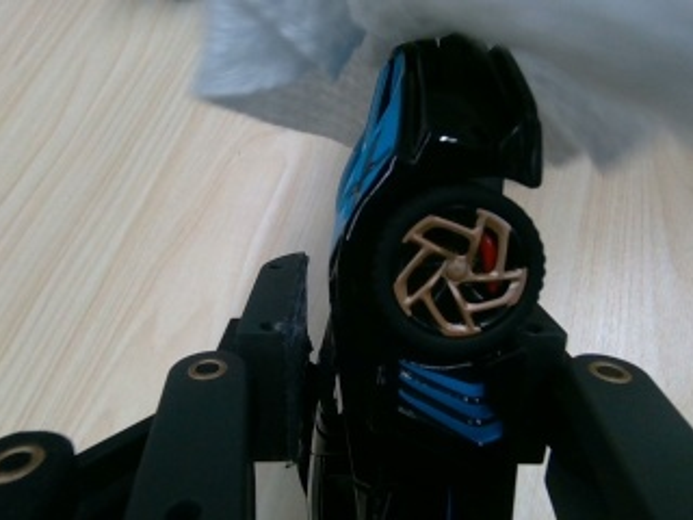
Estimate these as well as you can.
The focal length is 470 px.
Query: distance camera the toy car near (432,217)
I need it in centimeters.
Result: 6.8 cm
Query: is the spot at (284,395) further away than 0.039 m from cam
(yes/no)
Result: yes
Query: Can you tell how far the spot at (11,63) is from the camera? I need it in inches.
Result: 10.8 in
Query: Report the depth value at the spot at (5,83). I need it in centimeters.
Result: 26.7 cm
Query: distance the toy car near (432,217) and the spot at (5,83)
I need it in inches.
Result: 12.1 in
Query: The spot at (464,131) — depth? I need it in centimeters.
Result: 6.6 cm
